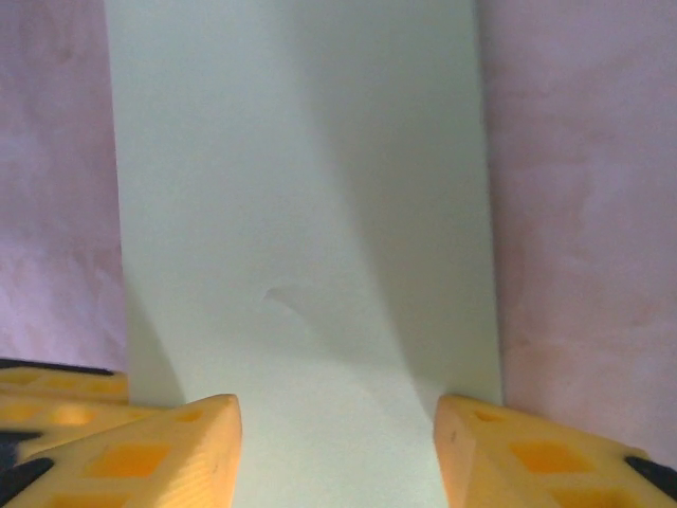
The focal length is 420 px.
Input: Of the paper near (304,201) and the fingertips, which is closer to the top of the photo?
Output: the paper near (304,201)
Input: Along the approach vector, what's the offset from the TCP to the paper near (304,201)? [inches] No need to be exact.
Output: roughly 1 in
